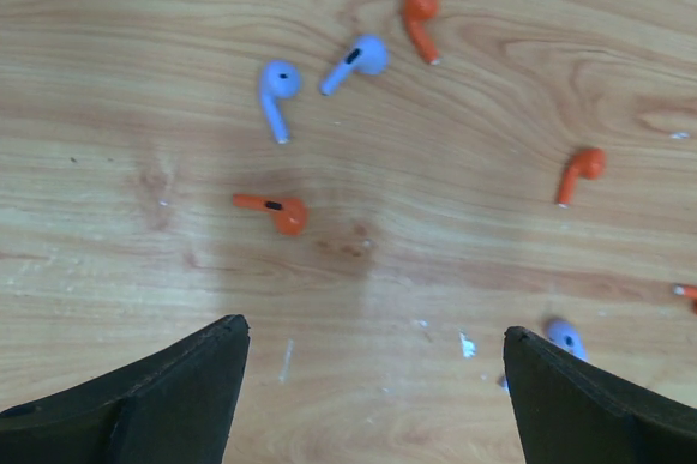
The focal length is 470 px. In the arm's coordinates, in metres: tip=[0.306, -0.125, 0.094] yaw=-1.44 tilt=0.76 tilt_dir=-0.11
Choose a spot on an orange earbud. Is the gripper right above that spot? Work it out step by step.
Orange earbud: pixel (288, 211)
Spot straight below the gripper: (339, 290)
Error right in the image ≈ -0.024 m
Error up in the image ≈ 0.038 m
Image right, in the arm's axes = (cos(yaw), sin(yaw)) = (cos(-1.44), sin(-1.44)) = (0.130, -0.991)
Image up, in the arm's axes = (-sin(yaw), cos(yaw)) = (0.991, 0.130)
Move = error right × image right + error up × image up = -0.024 × (0.130, -0.991) + 0.038 × (0.991, 0.130) = (0.035, 0.029) m
Goal = tip + move = (0.306, -0.125) + (0.035, 0.029) = (0.341, -0.096) m
Length of the move = √(0.035² + 0.029²) = 0.045 m
Lined up (within 0.02 m)? 0.045 ≥ 0.02, so no
